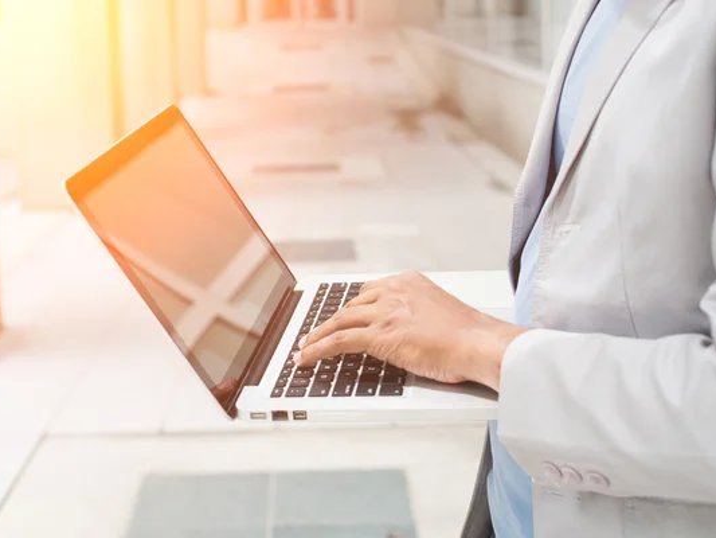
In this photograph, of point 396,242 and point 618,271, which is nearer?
point 618,271

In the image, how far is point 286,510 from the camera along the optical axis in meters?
2.03

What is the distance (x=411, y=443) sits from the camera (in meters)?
2.32

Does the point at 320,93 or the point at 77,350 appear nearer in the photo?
the point at 77,350

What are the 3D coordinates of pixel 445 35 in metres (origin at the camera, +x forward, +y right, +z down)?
(9.40, 0.82, -2.18)

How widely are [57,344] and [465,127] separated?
502 centimetres

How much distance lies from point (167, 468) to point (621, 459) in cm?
174

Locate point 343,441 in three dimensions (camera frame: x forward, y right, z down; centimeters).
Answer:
(235, -3, 40)

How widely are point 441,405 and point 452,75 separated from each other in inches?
317

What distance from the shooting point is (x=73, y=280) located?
3.76m

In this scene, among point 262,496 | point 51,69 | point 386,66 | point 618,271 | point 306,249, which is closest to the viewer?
point 618,271

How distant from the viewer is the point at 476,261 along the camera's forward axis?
154 inches

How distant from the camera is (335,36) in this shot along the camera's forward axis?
10.8 m

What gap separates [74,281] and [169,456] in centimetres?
164

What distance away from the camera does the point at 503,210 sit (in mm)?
4803

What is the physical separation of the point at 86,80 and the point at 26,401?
276 cm

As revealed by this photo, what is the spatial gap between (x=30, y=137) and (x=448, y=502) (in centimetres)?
360

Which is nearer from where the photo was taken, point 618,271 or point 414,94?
point 618,271

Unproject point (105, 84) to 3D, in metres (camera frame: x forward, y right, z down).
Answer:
(5.07, -1.27, -0.93)

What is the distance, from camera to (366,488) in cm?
211

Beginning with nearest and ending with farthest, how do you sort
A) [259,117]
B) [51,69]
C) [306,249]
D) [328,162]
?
[306,249] → [51,69] → [328,162] → [259,117]

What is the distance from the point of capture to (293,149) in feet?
22.2

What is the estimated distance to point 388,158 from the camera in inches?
252
